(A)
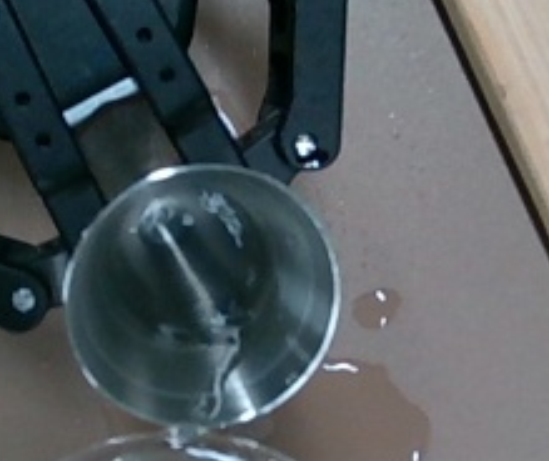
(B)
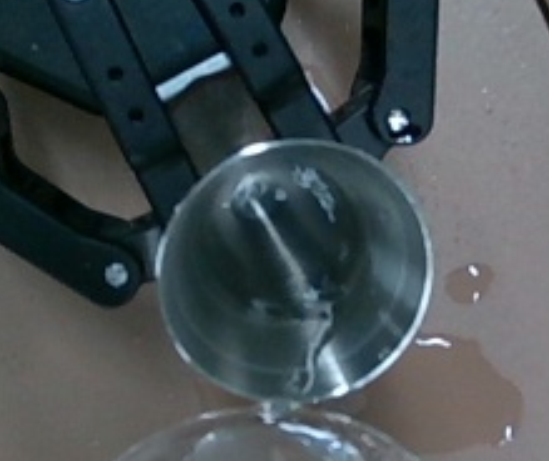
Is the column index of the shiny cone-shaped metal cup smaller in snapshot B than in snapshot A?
no

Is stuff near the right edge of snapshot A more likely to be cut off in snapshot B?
yes

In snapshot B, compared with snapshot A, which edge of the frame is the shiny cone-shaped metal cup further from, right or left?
left

